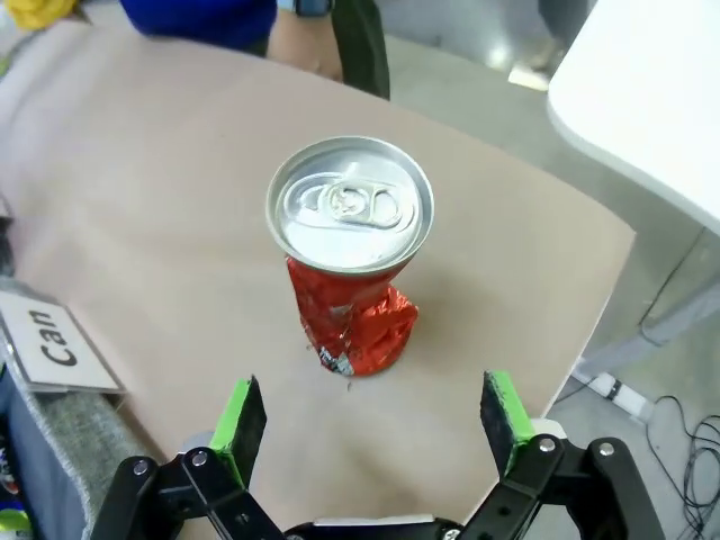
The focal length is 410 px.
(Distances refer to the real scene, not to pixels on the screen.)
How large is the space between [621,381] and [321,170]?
1.219 m

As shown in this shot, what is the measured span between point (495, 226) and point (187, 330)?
0.683 ft

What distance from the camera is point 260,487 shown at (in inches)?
8.06

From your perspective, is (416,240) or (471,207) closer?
(416,240)

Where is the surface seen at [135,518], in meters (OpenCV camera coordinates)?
(-0.050, 0.053, 0.069)

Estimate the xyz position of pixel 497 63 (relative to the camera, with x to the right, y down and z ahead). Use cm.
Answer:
(62.4, -97.2, 161.2)

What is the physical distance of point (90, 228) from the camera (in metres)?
0.314

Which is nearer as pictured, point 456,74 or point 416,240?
point 416,240

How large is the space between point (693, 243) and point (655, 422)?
669mm

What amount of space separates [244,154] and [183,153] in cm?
6.6

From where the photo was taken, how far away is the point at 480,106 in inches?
61.09

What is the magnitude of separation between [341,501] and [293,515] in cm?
2.9

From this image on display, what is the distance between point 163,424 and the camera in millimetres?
231

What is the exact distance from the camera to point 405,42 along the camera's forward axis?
1.794 metres

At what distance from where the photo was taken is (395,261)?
116 mm

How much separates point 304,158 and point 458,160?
16.4cm

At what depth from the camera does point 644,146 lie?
24.0 cm

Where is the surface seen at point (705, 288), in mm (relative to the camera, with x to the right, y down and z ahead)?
(447, 15, 393)

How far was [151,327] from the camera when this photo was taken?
26.0cm

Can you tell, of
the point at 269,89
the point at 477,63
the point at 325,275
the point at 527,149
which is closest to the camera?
the point at 325,275

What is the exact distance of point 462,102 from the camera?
1.577m

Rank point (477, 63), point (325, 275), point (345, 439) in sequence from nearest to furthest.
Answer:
point (325, 275) → point (345, 439) → point (477, 63)

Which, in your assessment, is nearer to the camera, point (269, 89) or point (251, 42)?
point (269, 89)
